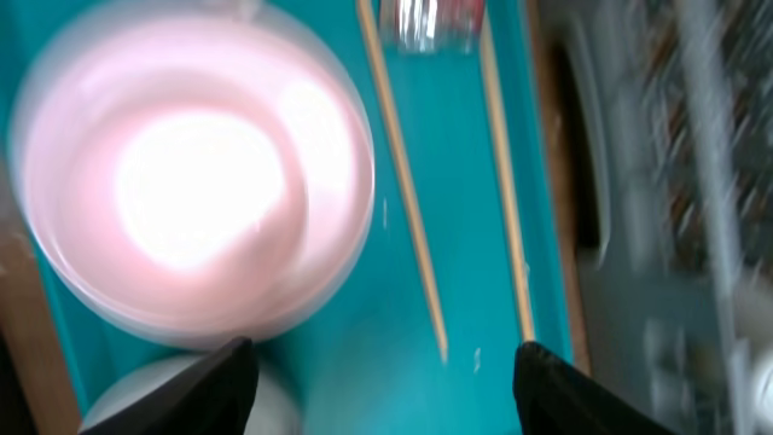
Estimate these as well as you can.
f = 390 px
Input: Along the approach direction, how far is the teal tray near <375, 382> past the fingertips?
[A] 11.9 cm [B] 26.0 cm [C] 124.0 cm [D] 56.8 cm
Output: A
